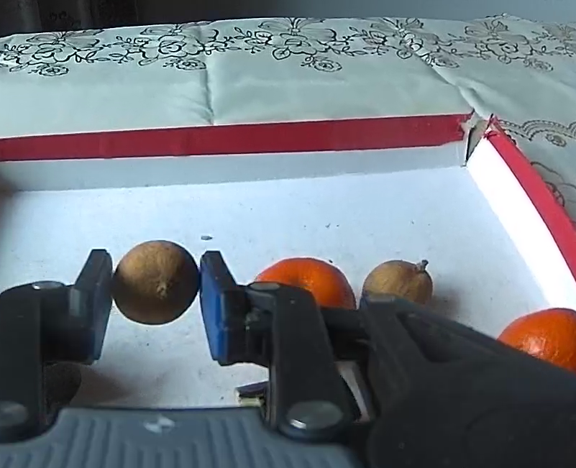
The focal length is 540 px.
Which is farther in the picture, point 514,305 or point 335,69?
point 335,69

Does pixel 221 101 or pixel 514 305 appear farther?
pixel 221 101

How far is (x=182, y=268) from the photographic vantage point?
0.428ft

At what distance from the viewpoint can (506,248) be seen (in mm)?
274

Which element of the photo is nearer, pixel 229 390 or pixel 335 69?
pixel 229 390

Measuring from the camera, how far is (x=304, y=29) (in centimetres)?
50.8

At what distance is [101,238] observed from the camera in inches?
10.05

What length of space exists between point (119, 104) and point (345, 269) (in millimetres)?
212

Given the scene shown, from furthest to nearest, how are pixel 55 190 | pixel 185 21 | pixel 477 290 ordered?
pixel 185 21 → pixel 55 190 → pixel 477 290

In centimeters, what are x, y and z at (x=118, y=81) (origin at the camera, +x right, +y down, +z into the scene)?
(-13.1, -11.8, 39.0)

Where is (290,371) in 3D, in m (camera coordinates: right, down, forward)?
(0.001, 0.021, 0.079)

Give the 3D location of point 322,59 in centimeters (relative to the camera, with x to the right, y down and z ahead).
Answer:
(3.4, -15.0, 45.3)

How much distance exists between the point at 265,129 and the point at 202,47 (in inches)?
8.37

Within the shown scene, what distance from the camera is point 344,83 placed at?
0.42 meters

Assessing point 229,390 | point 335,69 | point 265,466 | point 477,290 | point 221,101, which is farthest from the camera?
point 335,69

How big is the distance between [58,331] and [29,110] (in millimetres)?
313

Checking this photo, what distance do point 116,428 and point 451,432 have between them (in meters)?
0.04

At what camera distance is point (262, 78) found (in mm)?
412

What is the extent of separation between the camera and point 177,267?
0.13 metres

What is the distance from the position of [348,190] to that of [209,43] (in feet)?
0.81

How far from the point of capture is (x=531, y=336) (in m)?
0.18

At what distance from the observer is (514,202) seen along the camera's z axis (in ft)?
0.93

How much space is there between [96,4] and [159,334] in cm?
109.0
